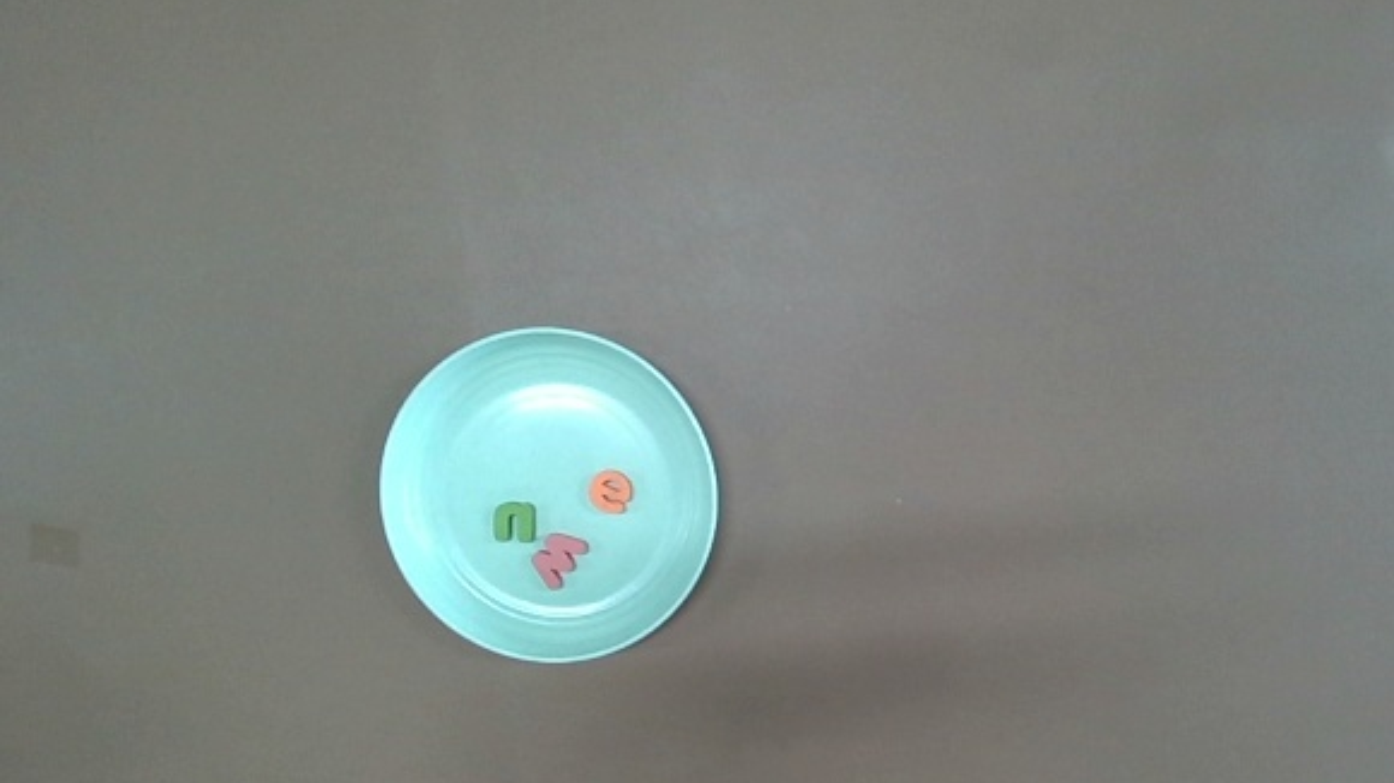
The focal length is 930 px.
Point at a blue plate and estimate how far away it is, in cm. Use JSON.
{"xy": [546, 474], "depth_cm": 56.6}
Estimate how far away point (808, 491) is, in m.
0.570
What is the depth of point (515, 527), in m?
0.570
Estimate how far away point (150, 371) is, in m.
0.560
